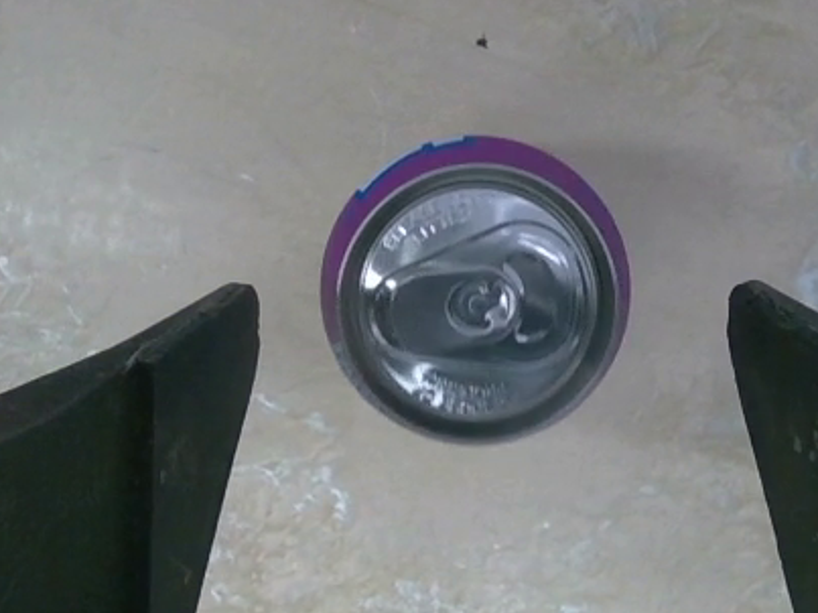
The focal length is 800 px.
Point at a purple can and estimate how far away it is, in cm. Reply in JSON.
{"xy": [473, 293], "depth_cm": 15.1}
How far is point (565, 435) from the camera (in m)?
0.271
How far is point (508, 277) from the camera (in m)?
0.152
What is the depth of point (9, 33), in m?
0.254
